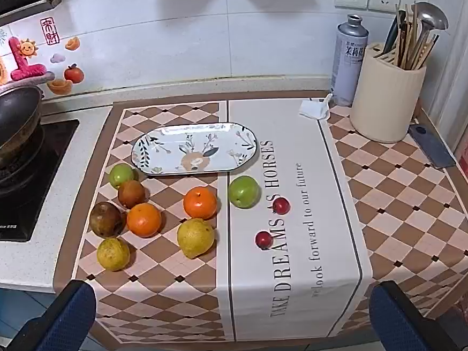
Query: As the image shows it, is the flowered plate at (187, 150) left or right of the utensil holder at (387, 91)?
Result: left
Query: Against the flowered plate at (187, 150), is the utensil holder at (387, 91) down or up in the picture?
Result: up
